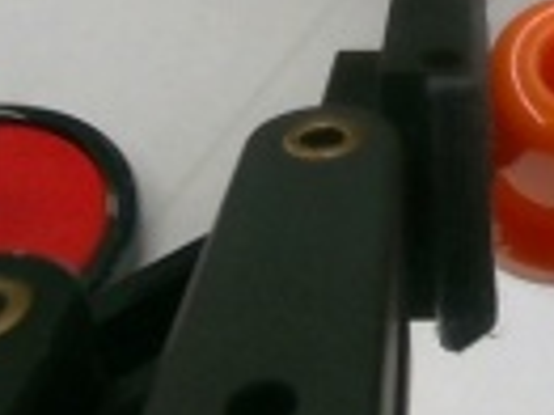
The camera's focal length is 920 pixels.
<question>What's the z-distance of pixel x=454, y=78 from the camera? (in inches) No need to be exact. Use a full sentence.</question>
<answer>The camera is separated from pixel x=454, y=78 by 3 in.</answer>
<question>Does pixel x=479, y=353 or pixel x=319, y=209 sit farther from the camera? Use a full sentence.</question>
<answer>Of the two, pixel x=479, y=353 and pixel x=319, y=209, the farther is pixel x=479, y=353.</answer>
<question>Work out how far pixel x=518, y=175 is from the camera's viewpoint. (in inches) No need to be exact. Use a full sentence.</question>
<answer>Pixel x=518, y=175 lies at roughly 4 in from the camera.</answer>
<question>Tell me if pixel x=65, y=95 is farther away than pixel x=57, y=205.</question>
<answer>yep</answer>
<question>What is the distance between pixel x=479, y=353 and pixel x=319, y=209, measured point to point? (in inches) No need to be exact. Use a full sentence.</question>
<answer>The vector from pixel x=479, y=353 to pixel x=319, y=209 has a length of 6 in.</answer>
